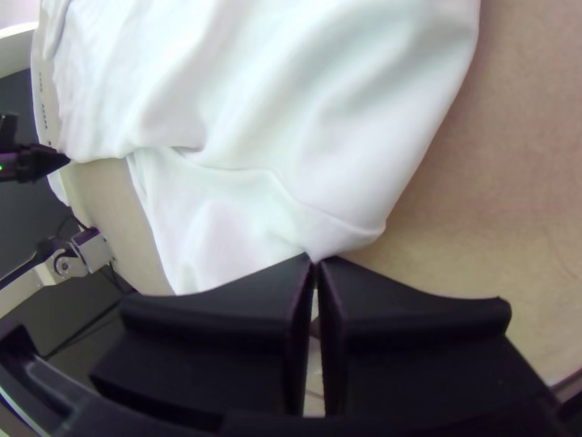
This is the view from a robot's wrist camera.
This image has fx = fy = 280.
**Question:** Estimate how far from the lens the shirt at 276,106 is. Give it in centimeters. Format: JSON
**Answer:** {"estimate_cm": 10.1}

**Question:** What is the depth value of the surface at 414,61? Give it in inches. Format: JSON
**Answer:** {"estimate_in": 2.7}

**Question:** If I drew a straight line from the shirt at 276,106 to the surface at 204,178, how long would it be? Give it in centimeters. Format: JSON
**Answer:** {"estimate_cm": 6.0}

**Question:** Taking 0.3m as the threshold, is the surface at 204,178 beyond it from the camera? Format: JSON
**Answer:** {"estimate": false}

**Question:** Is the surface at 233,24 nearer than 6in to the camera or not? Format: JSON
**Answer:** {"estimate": true}

